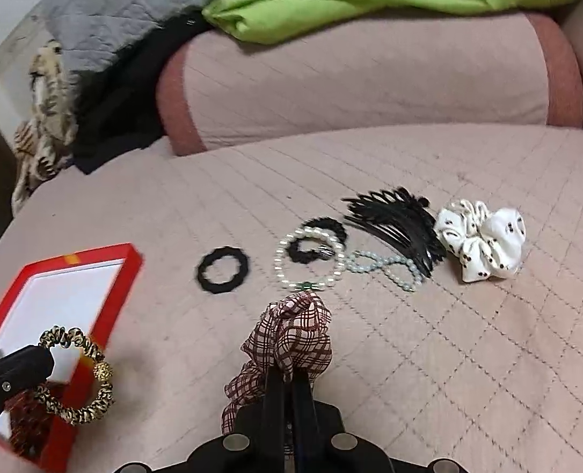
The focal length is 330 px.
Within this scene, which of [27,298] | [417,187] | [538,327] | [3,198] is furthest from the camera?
[3,198]

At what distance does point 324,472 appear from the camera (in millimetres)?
63

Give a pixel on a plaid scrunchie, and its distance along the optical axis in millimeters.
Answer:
(294, 336), 118 millimeters

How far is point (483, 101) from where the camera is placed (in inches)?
17.26

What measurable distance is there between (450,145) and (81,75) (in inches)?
31.78

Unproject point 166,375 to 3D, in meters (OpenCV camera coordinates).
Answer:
(-0.107, 0.115, 0.248)

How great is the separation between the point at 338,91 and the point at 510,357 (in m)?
0.45

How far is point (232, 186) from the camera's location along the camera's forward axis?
1.453 feet

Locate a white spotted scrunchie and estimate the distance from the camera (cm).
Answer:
[482, 239], 23.6 cm

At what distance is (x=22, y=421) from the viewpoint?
0.19 meters

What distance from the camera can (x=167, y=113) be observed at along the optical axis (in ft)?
1.94

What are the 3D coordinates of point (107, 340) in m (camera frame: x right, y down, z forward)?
(-0.189, 0.100, 0.288)

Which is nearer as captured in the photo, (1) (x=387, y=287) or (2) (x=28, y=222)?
(1) (x=387, y=287)

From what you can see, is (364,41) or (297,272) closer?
(297,272)

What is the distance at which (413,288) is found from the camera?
0.26 meters

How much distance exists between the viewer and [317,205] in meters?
0.36

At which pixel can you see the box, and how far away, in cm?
[115, 296], 30.9 cm

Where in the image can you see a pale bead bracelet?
(386,266)

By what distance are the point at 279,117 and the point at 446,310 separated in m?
0.43

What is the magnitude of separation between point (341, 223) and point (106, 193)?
1.536 ft

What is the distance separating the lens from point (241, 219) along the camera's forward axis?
38.1cm
